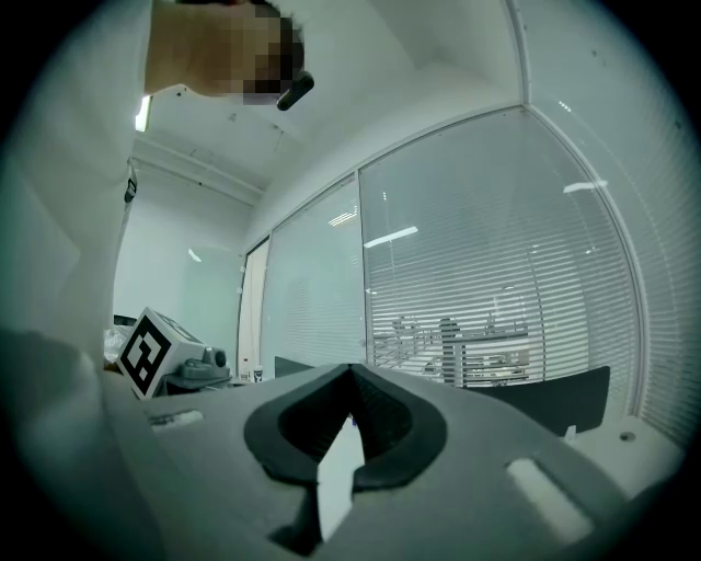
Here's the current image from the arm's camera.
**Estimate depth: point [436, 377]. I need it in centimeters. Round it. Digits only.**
55

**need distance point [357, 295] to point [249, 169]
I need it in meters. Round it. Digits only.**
2.79

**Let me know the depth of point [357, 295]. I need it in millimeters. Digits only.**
877

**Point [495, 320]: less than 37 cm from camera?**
no

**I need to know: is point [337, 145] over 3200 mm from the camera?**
no

